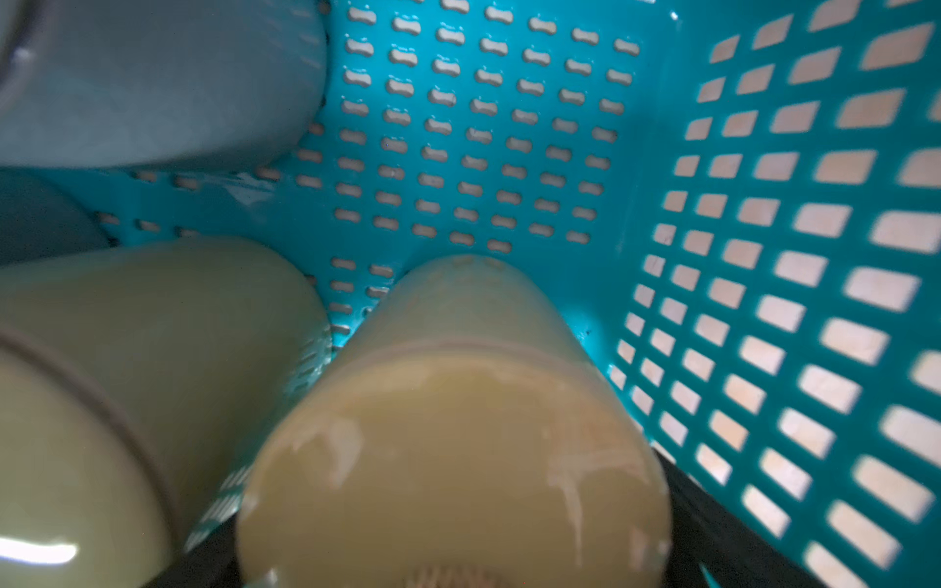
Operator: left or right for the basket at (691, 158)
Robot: right
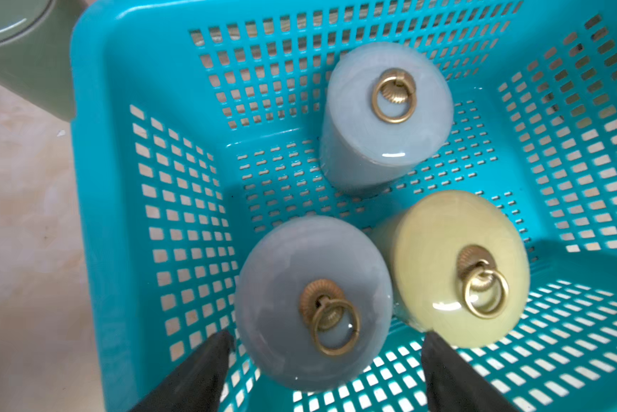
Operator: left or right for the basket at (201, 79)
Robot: left
